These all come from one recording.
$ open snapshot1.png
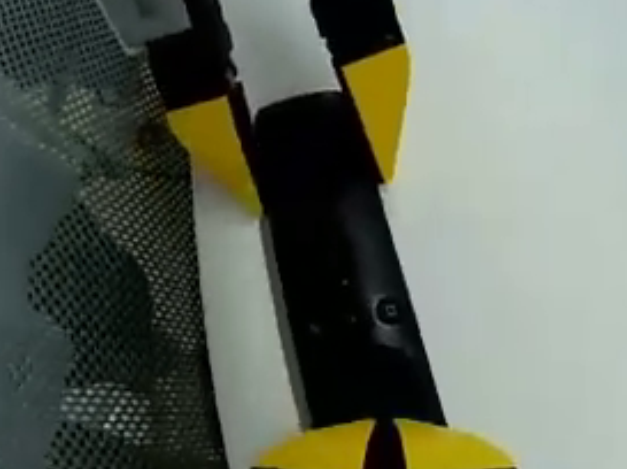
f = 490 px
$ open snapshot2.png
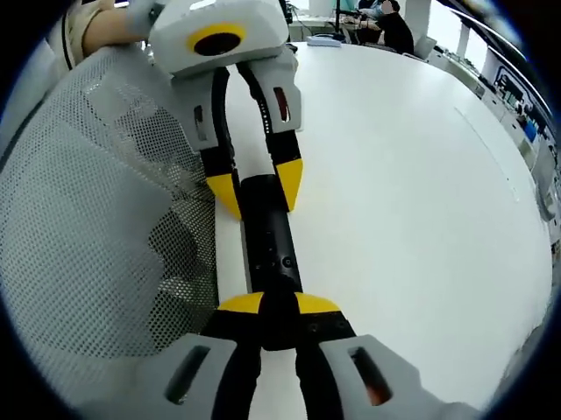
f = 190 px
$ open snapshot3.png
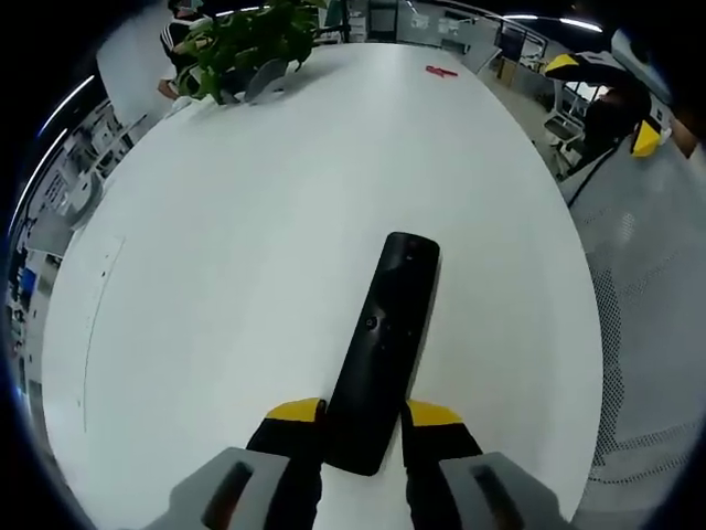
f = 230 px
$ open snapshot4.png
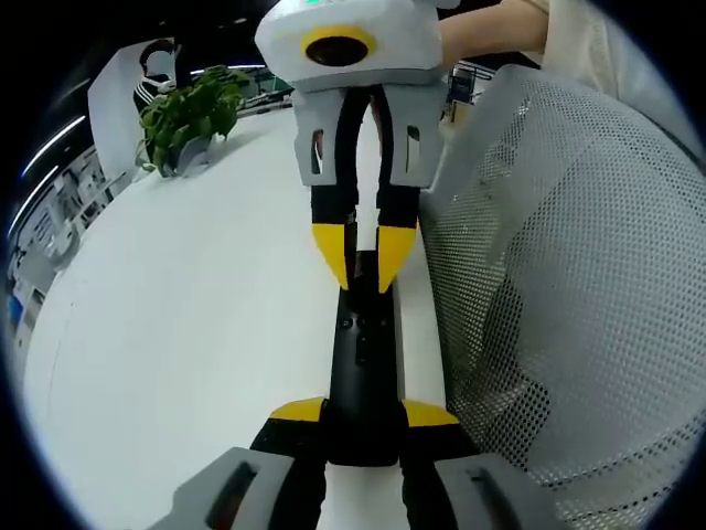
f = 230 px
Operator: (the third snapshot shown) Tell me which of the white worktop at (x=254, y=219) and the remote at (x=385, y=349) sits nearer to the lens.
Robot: The remote.
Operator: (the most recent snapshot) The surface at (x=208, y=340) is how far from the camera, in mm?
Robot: 148 millimeters.
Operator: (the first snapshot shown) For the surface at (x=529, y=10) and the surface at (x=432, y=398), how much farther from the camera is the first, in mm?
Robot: 52 millimeters.
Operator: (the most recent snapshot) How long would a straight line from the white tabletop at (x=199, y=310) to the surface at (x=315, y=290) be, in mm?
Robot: 109 millimeters.
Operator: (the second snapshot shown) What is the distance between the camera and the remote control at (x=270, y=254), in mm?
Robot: 140 millimeters.
